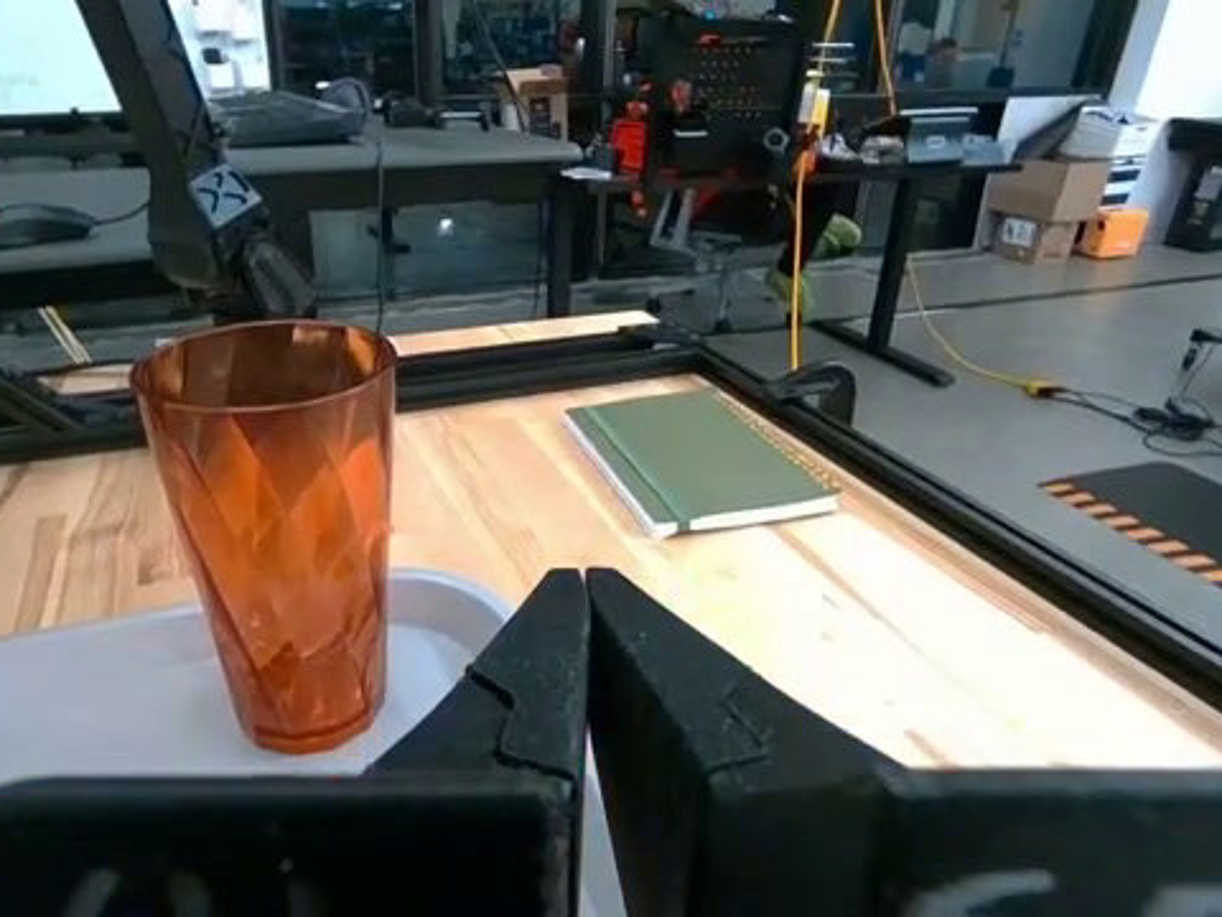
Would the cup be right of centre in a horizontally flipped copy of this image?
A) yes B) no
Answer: A)
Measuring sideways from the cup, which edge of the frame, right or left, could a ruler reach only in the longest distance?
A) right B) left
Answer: A)
